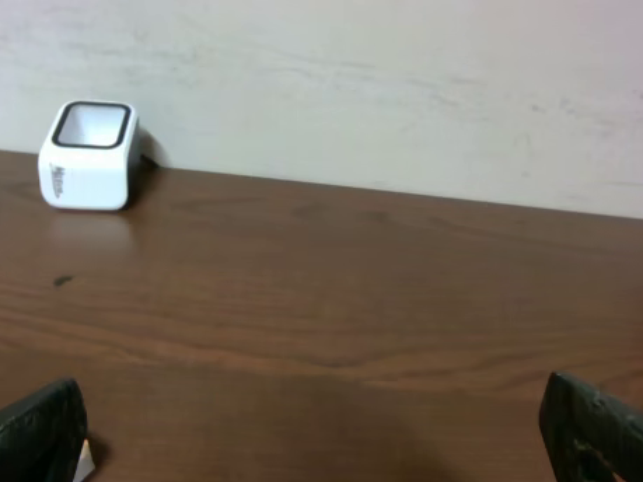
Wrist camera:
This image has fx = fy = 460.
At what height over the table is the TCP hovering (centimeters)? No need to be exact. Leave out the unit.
16

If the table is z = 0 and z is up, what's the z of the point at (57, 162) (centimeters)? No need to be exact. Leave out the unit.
5

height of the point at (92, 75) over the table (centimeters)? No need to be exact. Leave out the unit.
11

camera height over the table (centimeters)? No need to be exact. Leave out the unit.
24

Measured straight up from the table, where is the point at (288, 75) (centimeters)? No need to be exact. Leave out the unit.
13

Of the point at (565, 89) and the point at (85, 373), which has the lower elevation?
point at (85, 373)

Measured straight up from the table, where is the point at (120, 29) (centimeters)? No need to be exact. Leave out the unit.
16

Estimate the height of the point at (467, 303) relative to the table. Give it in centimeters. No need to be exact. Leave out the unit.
0

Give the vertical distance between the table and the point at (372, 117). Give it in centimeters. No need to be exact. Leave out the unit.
10

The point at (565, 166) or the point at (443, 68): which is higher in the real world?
point at (443, 68)

